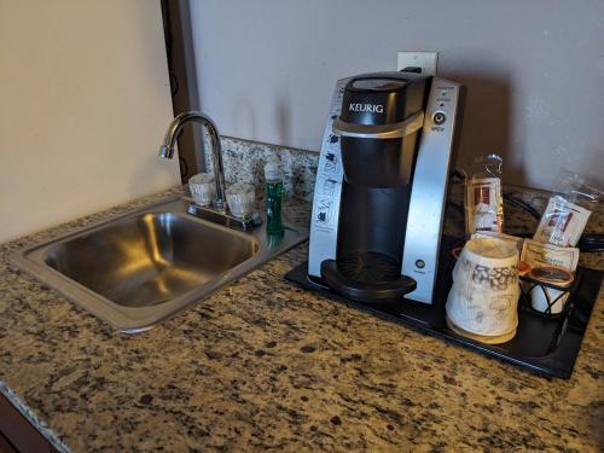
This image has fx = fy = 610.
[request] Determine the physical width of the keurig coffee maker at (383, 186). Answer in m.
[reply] 0.148 meters or so.
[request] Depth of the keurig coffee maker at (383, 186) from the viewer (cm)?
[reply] 69.5 centimeters from the camera.
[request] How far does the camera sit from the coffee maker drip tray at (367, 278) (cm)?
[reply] Close to 73.0 centimeters.
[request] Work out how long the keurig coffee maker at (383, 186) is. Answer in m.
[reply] Maybe 0.269 meters.
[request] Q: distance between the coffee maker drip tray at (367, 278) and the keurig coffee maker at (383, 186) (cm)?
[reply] About 11.4 centimeters, straight-line.
